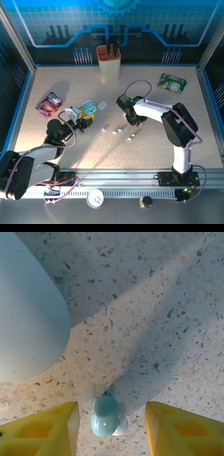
Estimate the straight-line distance from the gripper tips to the pale blue earbud at (105,416).
Answer: 6 mm
